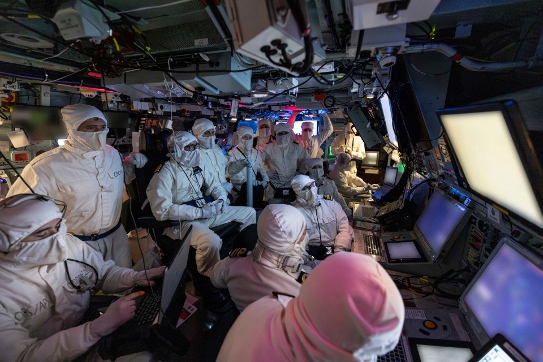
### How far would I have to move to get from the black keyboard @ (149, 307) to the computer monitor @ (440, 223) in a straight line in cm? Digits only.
107.8

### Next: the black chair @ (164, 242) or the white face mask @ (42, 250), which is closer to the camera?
white face mask

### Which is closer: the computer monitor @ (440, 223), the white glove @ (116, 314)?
white glove

